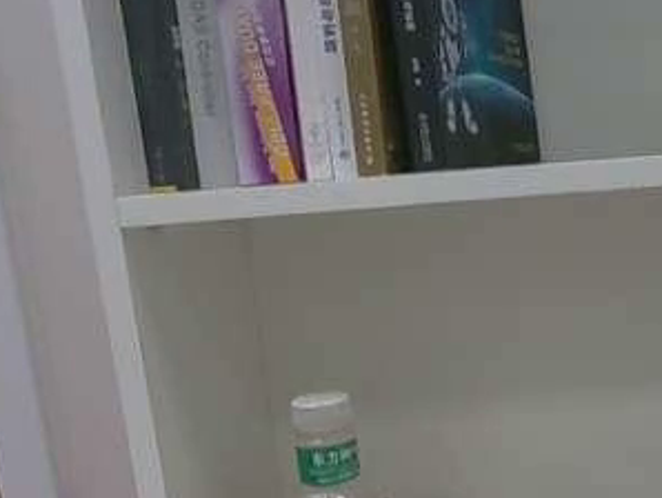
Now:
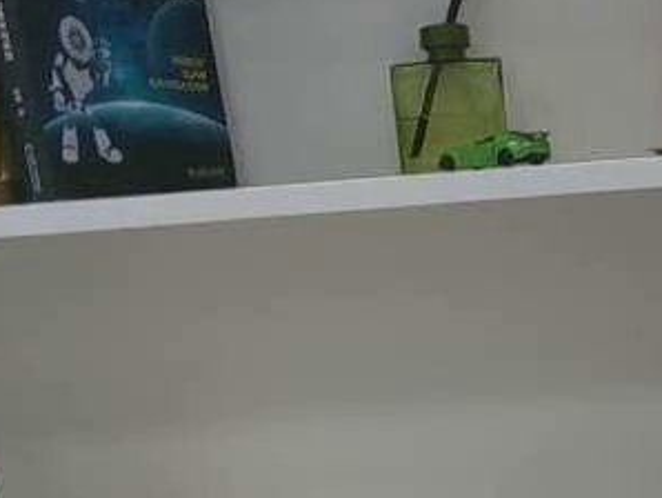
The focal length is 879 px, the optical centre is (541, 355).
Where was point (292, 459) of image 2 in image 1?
[570, 434]
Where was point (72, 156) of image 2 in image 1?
[452, 127]
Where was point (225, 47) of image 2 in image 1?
[531, 24]
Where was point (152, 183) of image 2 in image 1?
[495, 156]
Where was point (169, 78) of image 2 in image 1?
[498, 53]
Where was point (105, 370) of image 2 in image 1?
[391, 345]
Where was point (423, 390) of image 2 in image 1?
out of view
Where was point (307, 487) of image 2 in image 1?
[583, 463]
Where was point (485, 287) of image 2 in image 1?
out of view
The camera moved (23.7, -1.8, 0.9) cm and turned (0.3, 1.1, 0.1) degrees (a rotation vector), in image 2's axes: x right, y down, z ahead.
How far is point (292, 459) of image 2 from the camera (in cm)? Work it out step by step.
Same point in image 1: (570, 434)
Lens distortion: small
Corrected for the turn = (570, 434) rotated by (-0.3, -1.1, -0.1) degrees = (553, 439)
Parallax in x = 553 - 292 = 261 px
Pixels from centre = 553 - 541 = 12 px
Depth = (focal length × move right - pixels from centre × move ahead) / parallax = (879 × 23.7 - 12 × 0.9) / 261 = (20832.3 - 10.8) / 261 = 20821.5 / 261 = 79.8 cm
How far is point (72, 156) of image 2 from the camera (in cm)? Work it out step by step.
Same point in image 1: (452, 127)
Lens distortion: small
Corrected for the turn = (452, 127) rotated by (-0.3, -1.1, -0.1) degrees = (435, 132)
Parallax in x = 435 - 72 = 363 px
Pixels from centre = 435 - 541 = -106 px
Depth = (focal length × move right - pixels from centre × move ahead) / parallax = (879 × 23.7 - (-106) × 0.9) / 363 = (20832.3 - (-95.4)) / 363 = 20927.7 / 363 = 57.7 cm
